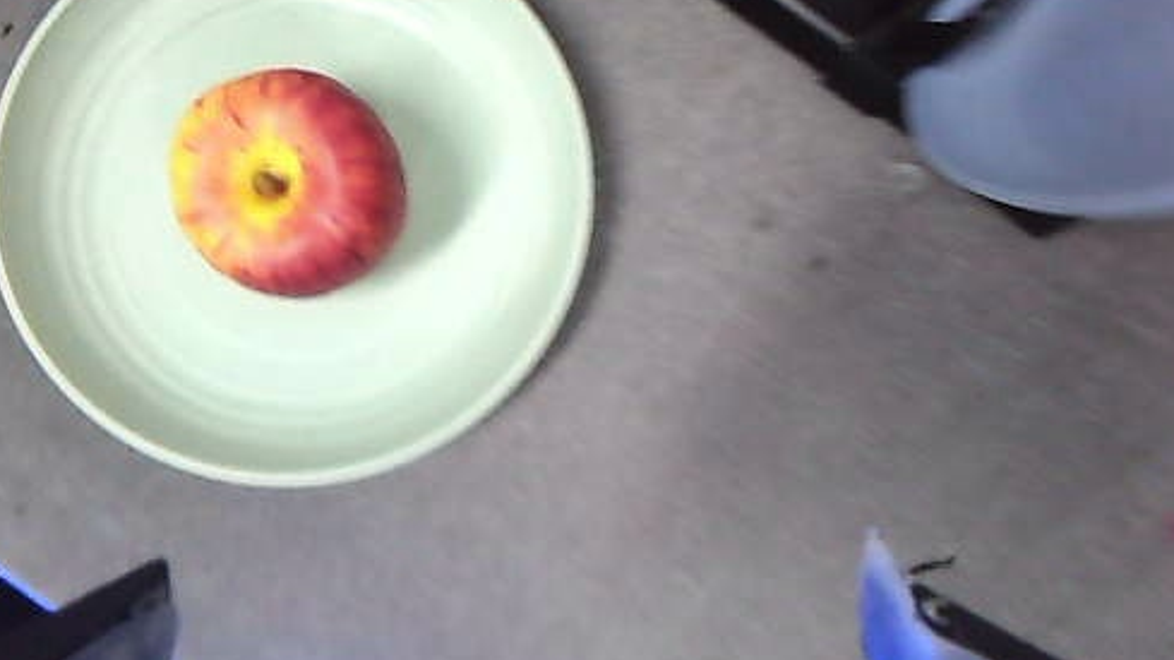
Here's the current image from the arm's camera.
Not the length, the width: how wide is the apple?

7.0 cm.

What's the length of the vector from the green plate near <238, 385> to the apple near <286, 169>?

8.9 cm.

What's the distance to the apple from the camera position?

32.9 cm.

